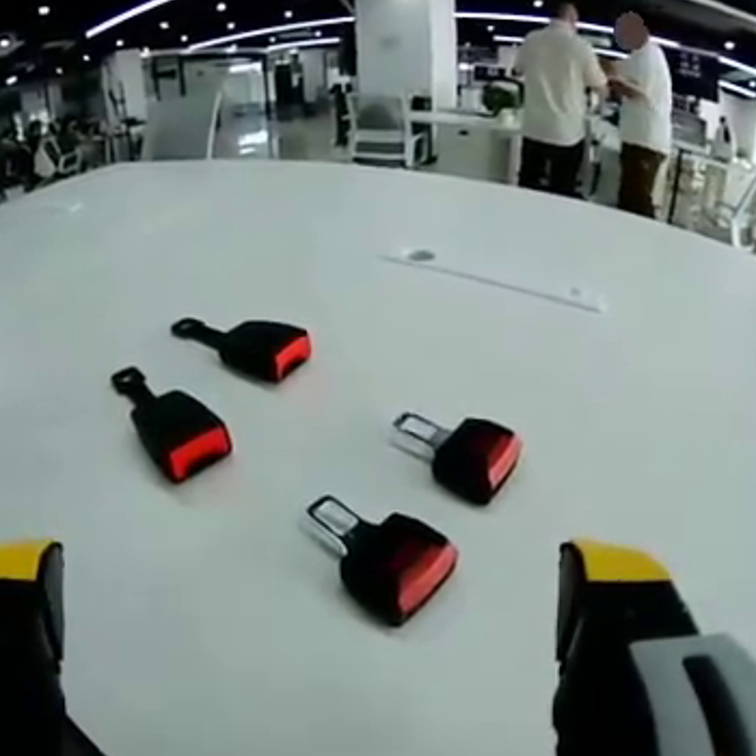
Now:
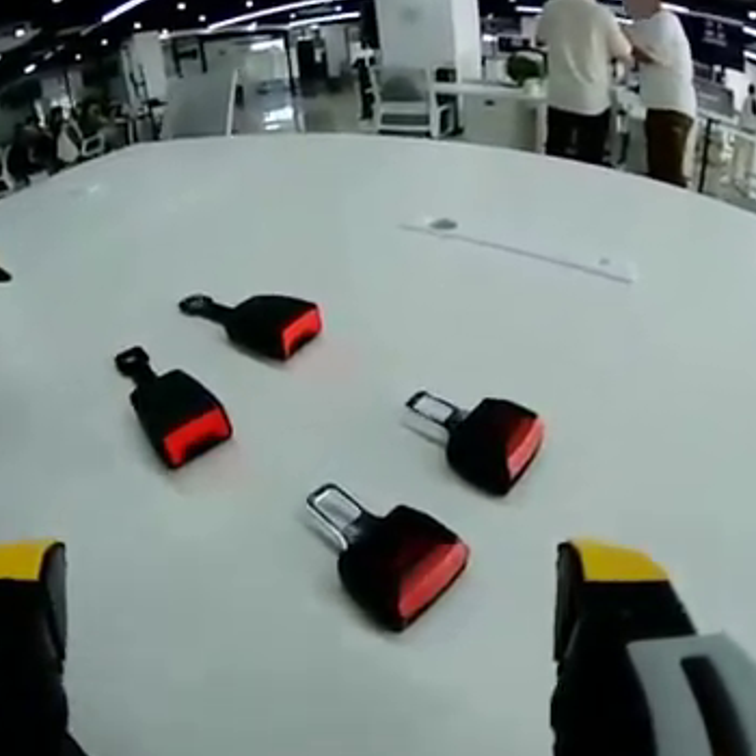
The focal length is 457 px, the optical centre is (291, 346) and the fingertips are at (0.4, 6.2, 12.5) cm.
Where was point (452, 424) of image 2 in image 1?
[436, 442]
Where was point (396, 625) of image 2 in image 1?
[395, 621]
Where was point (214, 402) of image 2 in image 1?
[216, 421]
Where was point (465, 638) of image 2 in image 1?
[456, 633]
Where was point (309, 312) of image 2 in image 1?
[300, 338]
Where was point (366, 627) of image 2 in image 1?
[366, 624]
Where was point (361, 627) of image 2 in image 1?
[361, 624]
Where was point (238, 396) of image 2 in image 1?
[235, 415]
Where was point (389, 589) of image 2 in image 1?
[389, 588]
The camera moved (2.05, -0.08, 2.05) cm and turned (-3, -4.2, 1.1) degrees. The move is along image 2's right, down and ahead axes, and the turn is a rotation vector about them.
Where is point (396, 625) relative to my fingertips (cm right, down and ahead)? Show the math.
Match in image 1: (395, 621)
Lens distortion: large, but it mostly cancels out here
Without the rotation = (395, 621) rotated by (3, 4.2, -1.1) degrees = (432, 592)
Disparity in x = 432 - 396 = 36 px
Pixels from centre = 432 - 291 = 141 px
Depth = (focal length * move right - pixels from centre * move ahead) / disparity = (457 * 2.05 - 141 * 2.05) / 36 = (936.85 - 289.05) / 36 = 647.8 / 36 = 18.0 cm
Right of the camera: about 4.9 cm
Down from the camera: about 13.0 cm
From the fingertips = (right, down, depth) - fingertips = (4.9, 13.0, 18.0) - (0.4, 6.2, 12.5) = (4.5, 6.8, 5.5) cm
Would closing now pinch that exact spot? no
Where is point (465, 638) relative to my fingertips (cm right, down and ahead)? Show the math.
Match in image 1: (456, 633)
Lens distortion: large, but it mostly cancels out here
Without the rotation = (456, 633) rotated by (3, 4.2, -1.1) degrees = (494, 605)
Disparity in y = 605 - 638 = -33 px
Pixels from centre = 605 - 346 = 259 px
Depth = (focal length * move down - pixels from centre * move ahead) / disparity = (457 * (-0.08) - 259 * 2.05) / (-33) = (-36.56 - 530.95) / (-33) = -567.51 / (-33) = 17.2 cm
Right of the camera: about 8.2 cm
Down from the camera: about 13.8 cm
From the fingertips = (right, down, depth) - fingertips = (8.2, 13.8, 17.2) - (0.4, 6.2, 12.5) = (7.8, 7.6, 4.7) cm
Would closing now pinch that exact spot? no
